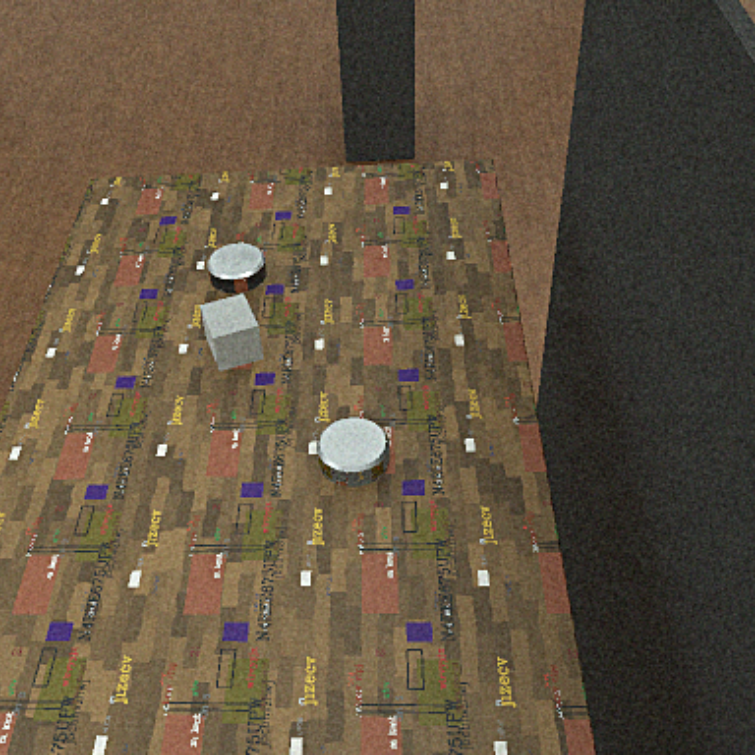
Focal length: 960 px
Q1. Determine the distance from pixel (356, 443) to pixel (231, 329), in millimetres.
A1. 246

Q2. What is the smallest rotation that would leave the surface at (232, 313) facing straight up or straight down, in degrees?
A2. 0

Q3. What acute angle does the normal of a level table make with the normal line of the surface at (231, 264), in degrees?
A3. 1

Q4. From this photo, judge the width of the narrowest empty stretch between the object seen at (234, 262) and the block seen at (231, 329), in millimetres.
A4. 72

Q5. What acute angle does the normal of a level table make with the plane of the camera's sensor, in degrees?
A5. 44

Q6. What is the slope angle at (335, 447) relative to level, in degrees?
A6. 0

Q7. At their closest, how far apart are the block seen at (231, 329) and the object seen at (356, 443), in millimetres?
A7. 180

